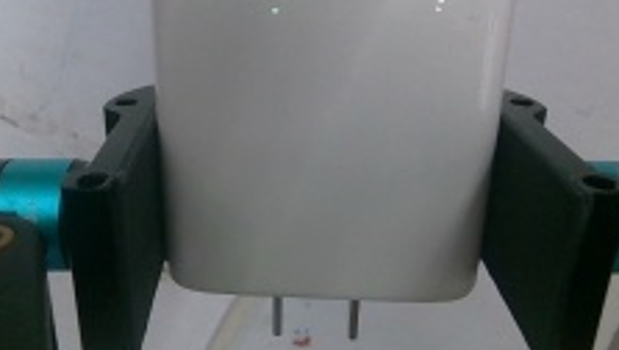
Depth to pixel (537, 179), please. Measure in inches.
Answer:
~3.4 inches
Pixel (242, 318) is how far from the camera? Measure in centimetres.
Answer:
~31.6 centimetres
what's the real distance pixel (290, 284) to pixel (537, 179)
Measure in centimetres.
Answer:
~4.3 centimetres
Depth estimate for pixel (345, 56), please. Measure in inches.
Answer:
~3.5 inches
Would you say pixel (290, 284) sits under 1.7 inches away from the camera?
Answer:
no
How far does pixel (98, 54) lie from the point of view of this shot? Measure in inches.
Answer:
~10.8 inches
